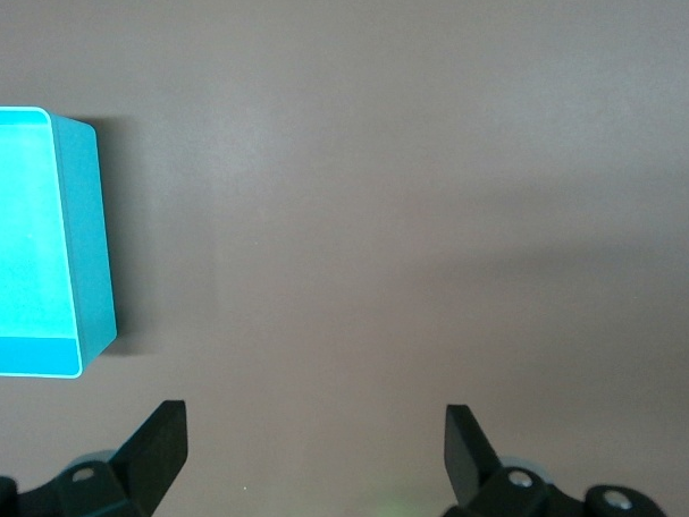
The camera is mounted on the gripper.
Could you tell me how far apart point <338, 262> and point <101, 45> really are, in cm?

approximately 40.9 centimeters

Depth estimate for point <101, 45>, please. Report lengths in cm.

approximately 55.4 centimeters

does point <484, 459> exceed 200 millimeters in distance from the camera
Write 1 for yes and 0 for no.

0

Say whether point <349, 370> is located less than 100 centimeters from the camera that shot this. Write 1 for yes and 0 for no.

1

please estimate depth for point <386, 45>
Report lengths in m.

approximately 0.542 meters

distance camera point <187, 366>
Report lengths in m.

approximately 0.641 meters

